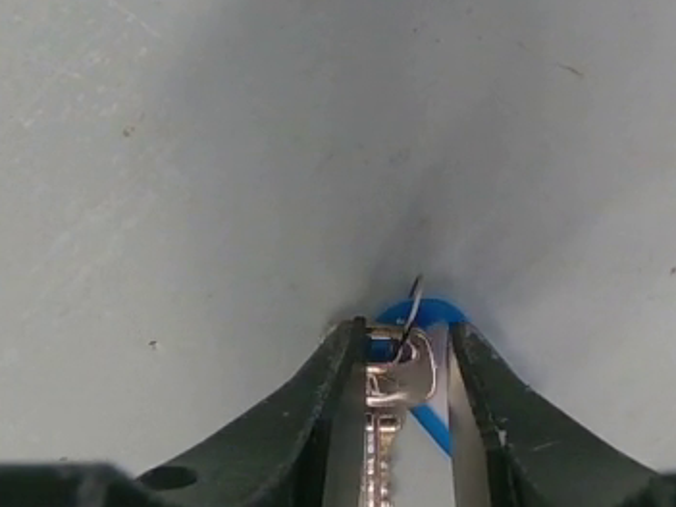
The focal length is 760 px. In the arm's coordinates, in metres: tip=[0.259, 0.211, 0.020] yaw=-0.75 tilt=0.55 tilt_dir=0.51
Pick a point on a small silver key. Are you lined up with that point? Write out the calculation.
Small silver key: pixel (386, 428)
Going straight down, the gripper lands at: (400, 322)
Offset right in the image ≈ -0.003 m
Offset up in the image ≈ -0.026 m
Image right, in the arm's axes = (cos(yaw), sin(yaw)) = (cos(-0.75), sin(-0.75)) = (0.732, -0.682)
Image up, in the arm's axes = (-sin(yaw), cos(yaw)) = (0.682, 0.732)
Move = offset right × image right + offset up × image up = -0.003 × (0.732, -0.682) + (-0.026) × (0.682, 0.732) = (-0.020, -0.017) m
Target = tip + move = (0.259, 0.211) + (-0.020, -0.017) = (0.239, 0.194) m
Distance to move = √((-0.020)² + (-0.017)²) = 0.026 m
Lined up (within 0.02 m)? 0.026 ≥ 0.02, so no
